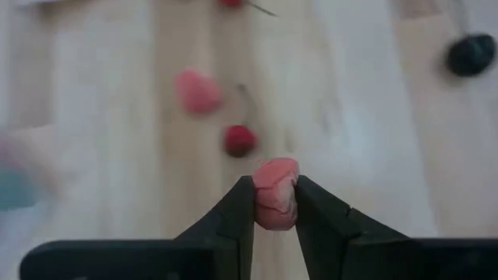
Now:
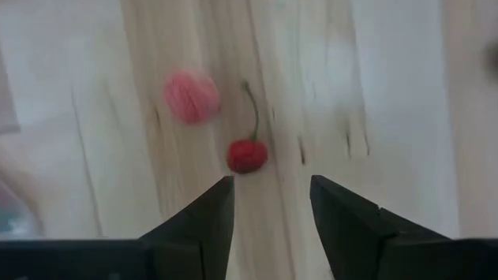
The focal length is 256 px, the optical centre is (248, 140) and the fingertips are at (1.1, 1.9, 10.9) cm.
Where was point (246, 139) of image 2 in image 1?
[240, 125]
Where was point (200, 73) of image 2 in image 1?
[205, 76]
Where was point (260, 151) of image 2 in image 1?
[251, 136]
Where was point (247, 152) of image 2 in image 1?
[240, 134]
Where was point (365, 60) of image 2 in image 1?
[339, 69]
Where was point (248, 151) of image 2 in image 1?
[242, 133]
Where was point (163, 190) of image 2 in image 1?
[165, 173]
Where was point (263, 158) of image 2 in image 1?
[254, 141]
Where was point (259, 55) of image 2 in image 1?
[254, 65]
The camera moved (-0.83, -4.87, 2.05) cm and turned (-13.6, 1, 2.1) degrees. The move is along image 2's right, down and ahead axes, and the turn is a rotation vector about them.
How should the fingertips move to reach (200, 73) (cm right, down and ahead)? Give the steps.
In image 1: (205, 76)
Lens distortion: small
With the camera's turn undone = (205, 76) rotated by (13.6, -1, -2.1) degrees = (192, 8)
Disparity in y = 8 − 73 = -65 px
Pixels from centre = 8 − 140 = -132 px
Depth = (focal length × move down − pixels from centre × move ahead) / disparity = (256 × (-4.87) − (-132) × 2.05) / (-65) = (-1246.72 − (-270.6)) / (-65) = -976.12 / (-65) = 15.0 cm
Right of the camera = (x − centre x) × depth / focal length = (200 − 248) × 15.0 / 256 = -2.8 cm
Down from the camera = (y − centre y) × depth / focal length = (73 − 140) × 15.0 / 256 = -3.9 cm
Offset = (right, down, depth) − fingertips = (-2.8, -3.9, 15.0) − (1.1, 1.9, 10.9) = (-3.9, -5.8, 4.1) cm
Between the fingers? no
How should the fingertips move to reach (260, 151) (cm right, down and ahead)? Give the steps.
In image 1: (251, 136)
Lens distortion: small
With the camera's turn undone = (251, 136) rotated by (13.6, -1, -2.1) degrees = (245, 74)
Disparity in y = 74 − 151 = -77 px
Pixels from centre = 74 − 140 = -66 px
Depth = (focal length × move down − pixels from centre × move ahead) / disparity = (256 × (-4.87) − (-66) × 2.05) / (-77) = (-1246.72 − (-135.3)) / (-77) = -1111.42 / (-77) = 14.4 cm
Right of the camera = (x − centre x) × depth / focal length = (260 − 248) × 14.4 / 256 = 0.7 cm
Down from the camera = (y − centre y) × depth / focal length = (151 − 140) × 14.4 / 256 = 0.6 cm
Offset = (right, down, depth) − fingertips = (0.7, 0.6, 14.4) − (1.1, 1.9, 10.9) = (-0.4, -1.3, 3.5) cm
Between the fingers? no
